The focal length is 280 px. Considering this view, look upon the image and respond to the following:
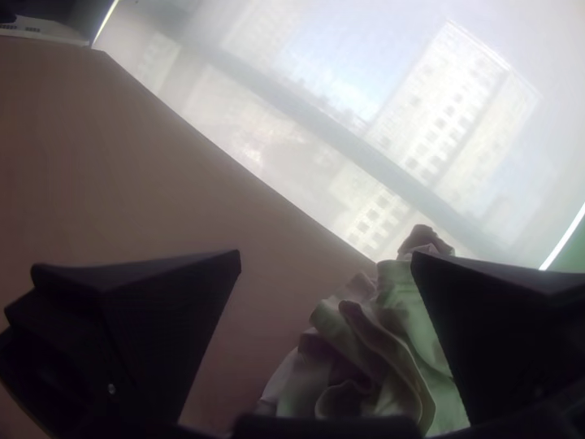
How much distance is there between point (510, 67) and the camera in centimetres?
47.0

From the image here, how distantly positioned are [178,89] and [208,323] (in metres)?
0.86

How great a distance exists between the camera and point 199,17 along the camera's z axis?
676 millimetres

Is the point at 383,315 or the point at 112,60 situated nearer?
the point at 383,315

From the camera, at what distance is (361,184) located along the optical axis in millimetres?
669

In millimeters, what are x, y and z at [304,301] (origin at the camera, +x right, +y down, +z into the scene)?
(13, 105, 348)

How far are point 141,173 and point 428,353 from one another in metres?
0.39

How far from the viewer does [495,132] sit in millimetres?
534

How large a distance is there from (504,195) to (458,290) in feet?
2.31

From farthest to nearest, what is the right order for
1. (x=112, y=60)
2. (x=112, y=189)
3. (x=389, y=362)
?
(x=112, y=60), (x=112, y=189), (x=389, y=362)

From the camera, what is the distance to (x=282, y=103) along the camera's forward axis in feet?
2.21

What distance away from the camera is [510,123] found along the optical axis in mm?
513

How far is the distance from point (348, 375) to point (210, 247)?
0.23 m

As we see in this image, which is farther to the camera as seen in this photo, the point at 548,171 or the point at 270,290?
the point at 548,171

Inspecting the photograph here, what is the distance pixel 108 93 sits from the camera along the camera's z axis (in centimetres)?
46.9

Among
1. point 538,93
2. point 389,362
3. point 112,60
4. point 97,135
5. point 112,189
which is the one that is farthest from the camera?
point 112,60

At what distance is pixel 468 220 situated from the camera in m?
0.61

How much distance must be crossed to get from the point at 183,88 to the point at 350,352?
84.9 centimetres

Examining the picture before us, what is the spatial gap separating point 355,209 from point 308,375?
1.839ft

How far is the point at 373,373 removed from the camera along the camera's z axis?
0.478 feet

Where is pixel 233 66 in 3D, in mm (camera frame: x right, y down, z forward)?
(-177, -420, 686)

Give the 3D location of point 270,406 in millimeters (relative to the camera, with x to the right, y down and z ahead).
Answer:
(-18, 121, 151)

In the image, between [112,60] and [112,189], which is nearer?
[112,189]
